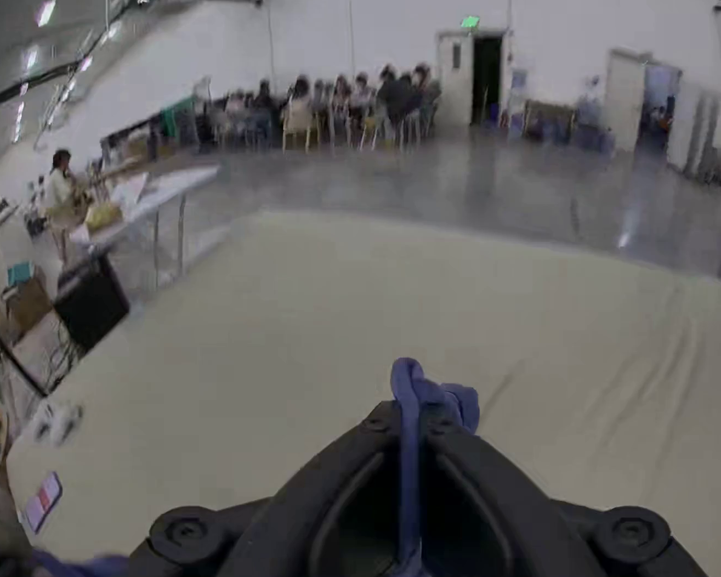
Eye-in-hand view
From the lens, the spot at pixel (260, 90) is about 487 cm away.
From the lens, the spot at pixel (347, 363) is about 64 cm away.
From the lens, the spot at pixel (223, 126) is about 581 cm away.
From the lens, the spot at pixel (258, 46) is about 667 cm away.
From the lens, the spot at pixel (238, 100) is about 515 cm away.
From the lens, the spot at pixel (651, 156) is about 428 cm away.
